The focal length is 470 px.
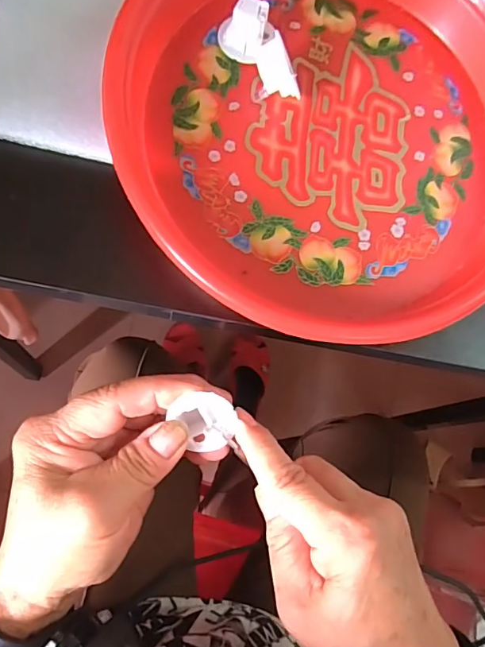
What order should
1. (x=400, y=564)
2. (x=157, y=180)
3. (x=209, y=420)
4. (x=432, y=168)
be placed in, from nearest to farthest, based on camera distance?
(x=400, y=564)
(x=209, y=420)
(x=157, y=180)
(x=432, y=168)

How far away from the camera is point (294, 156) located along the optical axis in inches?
11.21

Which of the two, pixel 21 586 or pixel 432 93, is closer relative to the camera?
pixel 21 586

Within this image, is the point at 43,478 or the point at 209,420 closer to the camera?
the point at 43,478

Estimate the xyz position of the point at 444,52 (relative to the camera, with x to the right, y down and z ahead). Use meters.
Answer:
(0.121, -0.159, 0.323)

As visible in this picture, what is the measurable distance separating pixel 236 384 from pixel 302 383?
43.1 centimetres

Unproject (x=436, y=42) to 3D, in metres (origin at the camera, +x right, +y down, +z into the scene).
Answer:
(0.116, -0.165, 0.324)

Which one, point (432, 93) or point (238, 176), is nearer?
point (238, 176)

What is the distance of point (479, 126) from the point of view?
31.4cm

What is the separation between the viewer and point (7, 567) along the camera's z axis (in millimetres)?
190

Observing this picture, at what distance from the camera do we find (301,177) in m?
0.28

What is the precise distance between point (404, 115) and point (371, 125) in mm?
23

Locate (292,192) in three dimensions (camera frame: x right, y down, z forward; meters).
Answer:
(0.027, -0.069, 0.279)

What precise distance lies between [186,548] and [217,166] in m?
0.32

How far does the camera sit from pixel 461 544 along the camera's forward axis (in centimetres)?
101.6

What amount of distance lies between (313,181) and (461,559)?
3.444 feet

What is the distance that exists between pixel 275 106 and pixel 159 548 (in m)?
0.33

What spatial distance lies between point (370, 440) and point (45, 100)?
0.38m

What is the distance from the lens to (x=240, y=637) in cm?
29.4

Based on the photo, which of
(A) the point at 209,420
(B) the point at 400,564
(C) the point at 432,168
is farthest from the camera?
(C) the point at 432,168

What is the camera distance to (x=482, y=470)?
107.7 centimetres

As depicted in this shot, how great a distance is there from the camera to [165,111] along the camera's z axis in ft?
0.91

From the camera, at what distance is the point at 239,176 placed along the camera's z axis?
0.901ft
